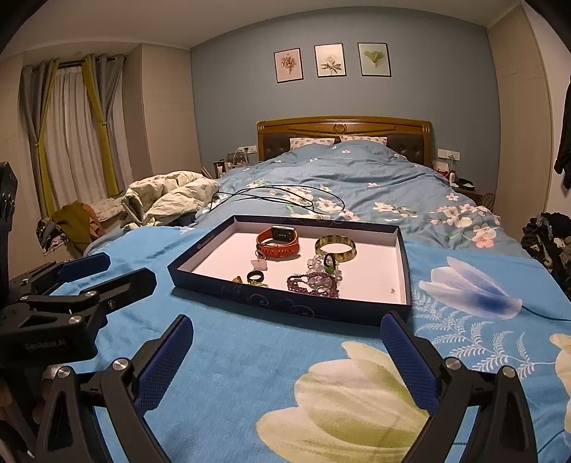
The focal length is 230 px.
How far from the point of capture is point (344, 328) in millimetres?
209

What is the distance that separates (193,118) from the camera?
2656mm

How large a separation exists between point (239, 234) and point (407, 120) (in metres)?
2.175

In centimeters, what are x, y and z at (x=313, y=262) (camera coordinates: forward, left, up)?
(31.2, -3.8, -4.2)

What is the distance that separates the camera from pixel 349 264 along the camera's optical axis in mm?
307

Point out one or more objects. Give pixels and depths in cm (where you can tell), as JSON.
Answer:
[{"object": "purple beaded bracelet", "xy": [313, 283]}, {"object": "black ring", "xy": [256, 276]}, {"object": "blue flowered towel", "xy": [322, 387], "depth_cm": 15.1}, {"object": "orange smartwatch", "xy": [279, 242]}, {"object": "green-yellow bangle", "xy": [335, 247]}, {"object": "dark blue box tray", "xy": [284, 304], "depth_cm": 23.1}]

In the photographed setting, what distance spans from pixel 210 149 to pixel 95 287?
3080mm

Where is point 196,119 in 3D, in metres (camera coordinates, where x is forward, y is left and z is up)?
(2.699, 1.181, 1.527)

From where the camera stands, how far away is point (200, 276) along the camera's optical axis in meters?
0.260

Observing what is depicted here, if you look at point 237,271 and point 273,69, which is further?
point 273,69

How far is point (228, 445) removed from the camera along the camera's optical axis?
0.106 m

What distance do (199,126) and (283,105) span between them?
3.962 ft

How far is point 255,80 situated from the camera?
2.234m

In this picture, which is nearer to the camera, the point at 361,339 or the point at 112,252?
the point at 361,339

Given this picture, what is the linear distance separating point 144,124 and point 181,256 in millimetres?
2504

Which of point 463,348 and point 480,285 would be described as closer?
point 463,348

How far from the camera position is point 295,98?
219.2cm

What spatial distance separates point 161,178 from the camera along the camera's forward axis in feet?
3.077
